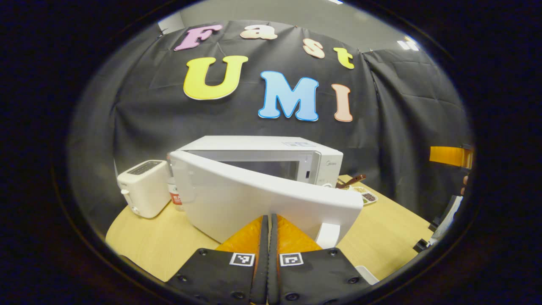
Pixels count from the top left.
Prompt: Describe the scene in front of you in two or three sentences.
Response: A white microwave with its door open stands on a light wooden table, with a white toaster to its left. Behind it hangs a dark curtain with colourful letters spelling "Fast UMI". My gripper's two fingers are at the bottom of the view, near the open door.

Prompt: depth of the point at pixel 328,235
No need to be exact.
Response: ~102 mm

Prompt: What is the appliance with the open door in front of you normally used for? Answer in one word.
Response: Heating

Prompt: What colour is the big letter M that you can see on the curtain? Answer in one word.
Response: Blue

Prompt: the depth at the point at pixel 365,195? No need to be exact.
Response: ~516 mm

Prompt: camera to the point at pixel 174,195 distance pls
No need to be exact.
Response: ~375 mm

